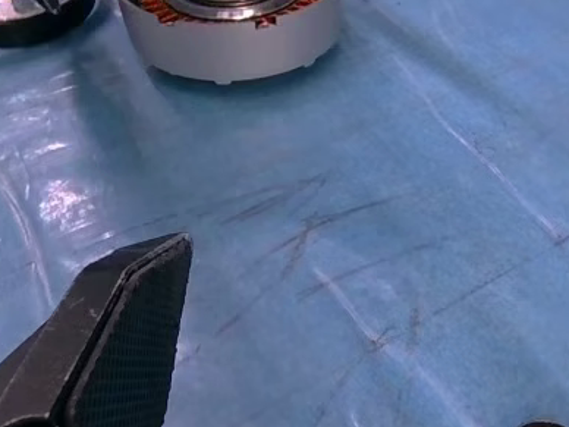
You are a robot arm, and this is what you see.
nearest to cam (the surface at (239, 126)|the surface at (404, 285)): The surface at (404, 285).
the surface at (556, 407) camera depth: 14 centimeters.
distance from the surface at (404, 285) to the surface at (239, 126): 9 centimeters.
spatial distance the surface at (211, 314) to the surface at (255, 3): 13 centimeters.
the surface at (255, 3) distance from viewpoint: 23 centimeters.
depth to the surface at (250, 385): 15 centimeters.
